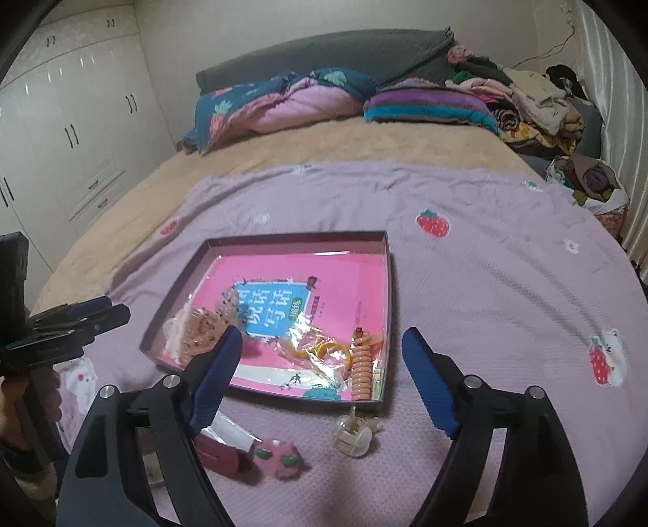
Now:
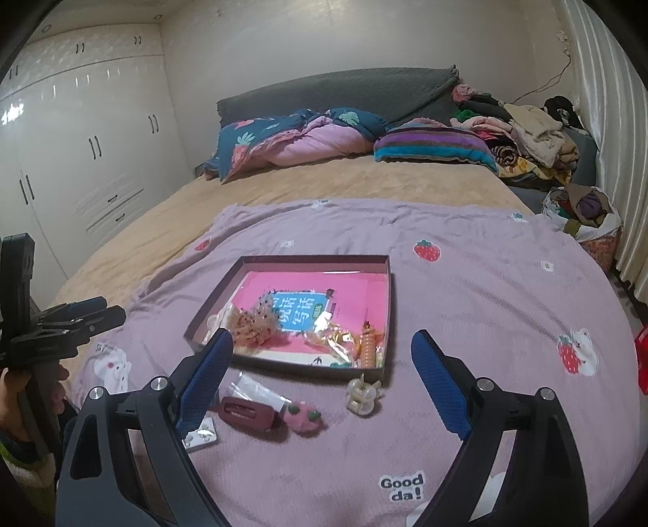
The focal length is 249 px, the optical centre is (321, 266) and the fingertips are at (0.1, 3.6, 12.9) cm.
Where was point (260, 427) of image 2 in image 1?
[225, 472]
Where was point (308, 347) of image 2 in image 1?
[284, 360]
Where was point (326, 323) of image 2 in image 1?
[305, 328]
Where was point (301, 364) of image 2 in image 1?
[274, 387]
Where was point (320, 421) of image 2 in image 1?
[301, 463]
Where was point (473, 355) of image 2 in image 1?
[499, 363]
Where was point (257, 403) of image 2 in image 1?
[219, 442]
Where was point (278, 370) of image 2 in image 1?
[246, 393]
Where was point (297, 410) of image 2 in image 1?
[269, 455]
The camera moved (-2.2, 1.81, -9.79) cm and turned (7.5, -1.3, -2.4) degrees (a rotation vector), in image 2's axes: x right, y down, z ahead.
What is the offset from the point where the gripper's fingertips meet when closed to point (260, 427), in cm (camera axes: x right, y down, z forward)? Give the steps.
Same point in image 1: (225, 472)
Lens distortion: too large to triangulate
Depth by eye ≈ 22.0 cm
Right of the camera ≈ -6.6 cm
Down from the camera ≈ 17.3 cm
Offset = (right, down, depth) − fingertips = (-6.6, 17.3, 22.0) − (0.1, 3.6, 12.9) = (-6.7, 13.7, 9.1) cm
Is that point where the fingertips would close? no
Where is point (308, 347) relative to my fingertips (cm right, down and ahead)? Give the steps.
Same point in image 1: (284, 360)
Lens distortion: small
Without the rotation = (284, 360) rotated by (-7.5, 1.3, 2.4) degrees = (283, 397)
Parallax in y = 397 − 347 = 50 px
Pixels from centre = 397 − 266 = 131 px
Depth = (focal length × move down − pixels from centre × move ahead) ÷ parallax = (249 × 1.81 − 131 × (-9.79)) ÷ 50 = (450.69 − (-1282.49)) ÷ 50 = 1733.18 ÷ 50 = 34.7 cm
Right of the camera ≈ -1.9 cm
Down from the camera ≈ 11.7 cm
Offset = (right, down, depth) − fingertips = (-1.9, 11.7, 34.7) − (0.1, 3.6, 12.9) = (-2.0, 8.1, 21.8) cm
Is that point where the fingertips would close? no
